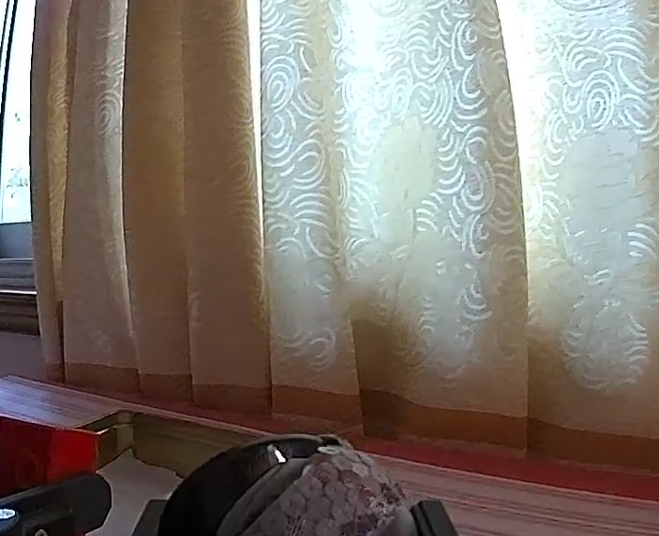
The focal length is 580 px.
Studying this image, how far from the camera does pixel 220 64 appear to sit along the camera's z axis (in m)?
0.546

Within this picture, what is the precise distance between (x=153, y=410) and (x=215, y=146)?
285 mm

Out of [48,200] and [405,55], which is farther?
[48,200]

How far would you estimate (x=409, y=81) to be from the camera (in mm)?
522

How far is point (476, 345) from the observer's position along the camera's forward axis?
499 mm

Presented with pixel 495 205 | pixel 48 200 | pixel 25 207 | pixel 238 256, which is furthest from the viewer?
pixel 25 207

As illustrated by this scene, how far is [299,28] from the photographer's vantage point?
1.707ft

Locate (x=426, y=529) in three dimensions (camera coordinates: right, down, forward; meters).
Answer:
(0.019, 0.048, 0.098)

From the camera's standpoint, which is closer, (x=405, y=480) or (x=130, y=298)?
(x=405, y=480)

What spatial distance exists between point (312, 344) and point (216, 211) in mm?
163

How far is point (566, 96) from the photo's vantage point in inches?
18.55

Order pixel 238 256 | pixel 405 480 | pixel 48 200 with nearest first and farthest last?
pixel 405 480 → pixel 238 256 → pixel 48 200

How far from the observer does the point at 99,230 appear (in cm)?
61.4

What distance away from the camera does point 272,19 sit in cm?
52.1

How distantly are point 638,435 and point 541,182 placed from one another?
24.7 cm

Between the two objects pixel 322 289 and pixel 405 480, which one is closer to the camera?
pixel 405 480

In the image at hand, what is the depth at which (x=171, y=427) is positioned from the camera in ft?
1.358

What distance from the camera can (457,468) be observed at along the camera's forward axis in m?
0.471

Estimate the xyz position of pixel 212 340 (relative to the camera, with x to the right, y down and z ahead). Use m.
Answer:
(-0.122, 0.074, 0.586)

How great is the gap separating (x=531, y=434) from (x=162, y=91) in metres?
0.509

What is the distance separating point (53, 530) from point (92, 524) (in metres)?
0.019

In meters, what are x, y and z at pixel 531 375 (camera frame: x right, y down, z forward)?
(0.188, 0.095, 0.506)

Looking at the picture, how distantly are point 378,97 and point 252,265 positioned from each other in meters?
0.208
